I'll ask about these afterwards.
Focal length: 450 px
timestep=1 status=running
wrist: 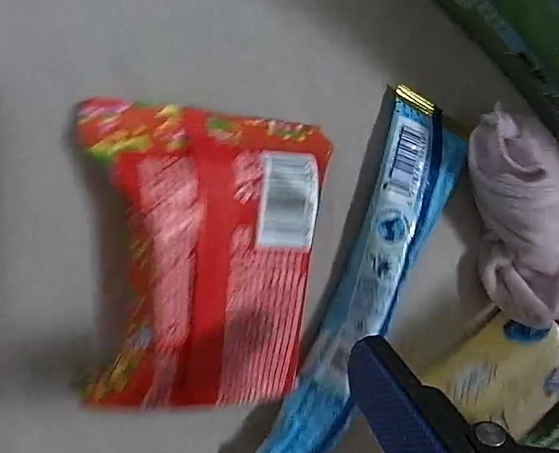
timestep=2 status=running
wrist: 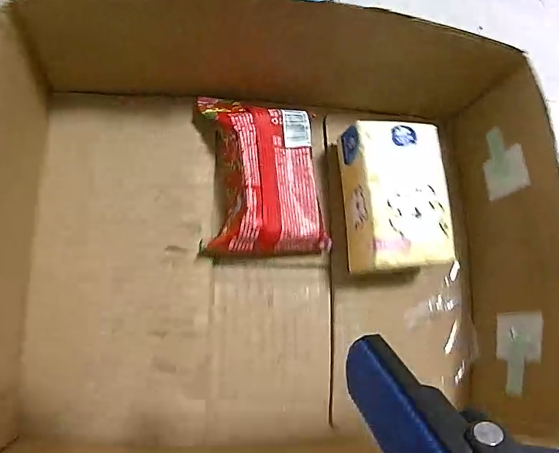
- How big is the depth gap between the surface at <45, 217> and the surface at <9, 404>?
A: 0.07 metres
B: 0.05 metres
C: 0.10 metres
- B
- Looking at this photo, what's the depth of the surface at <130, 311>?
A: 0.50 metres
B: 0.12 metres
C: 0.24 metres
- C
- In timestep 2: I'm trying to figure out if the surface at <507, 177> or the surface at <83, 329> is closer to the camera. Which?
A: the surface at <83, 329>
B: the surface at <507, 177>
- A
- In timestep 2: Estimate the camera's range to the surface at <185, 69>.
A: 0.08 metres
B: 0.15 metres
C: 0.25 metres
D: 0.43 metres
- C
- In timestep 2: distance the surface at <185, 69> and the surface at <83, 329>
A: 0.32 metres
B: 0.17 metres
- B
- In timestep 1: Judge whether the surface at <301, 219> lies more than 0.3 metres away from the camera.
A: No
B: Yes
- A
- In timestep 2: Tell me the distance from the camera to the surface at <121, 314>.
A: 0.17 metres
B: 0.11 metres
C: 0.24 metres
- C
